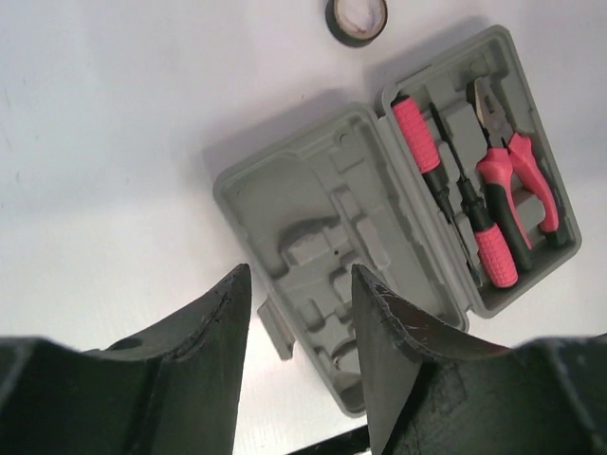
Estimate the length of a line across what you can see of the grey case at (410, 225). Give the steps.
Actual span ≈ 19.3 cm
Endpoints: (347, 107), (466, 328)
Apparent span = √((466 - 347)² + (328 - 107)²) = 251 px
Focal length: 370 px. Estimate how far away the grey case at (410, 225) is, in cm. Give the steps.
Depth = focal length · actual span / apparent span = 370 · 19.3 / 251 = 28.5 cm
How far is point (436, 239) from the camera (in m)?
0.28
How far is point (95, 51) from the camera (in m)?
0.22
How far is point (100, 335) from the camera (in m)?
0.24
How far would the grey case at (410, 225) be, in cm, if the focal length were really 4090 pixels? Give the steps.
Depth = focal length · actual span / apparent span = 4090 · 19.3 / 251 = 314.5 cm
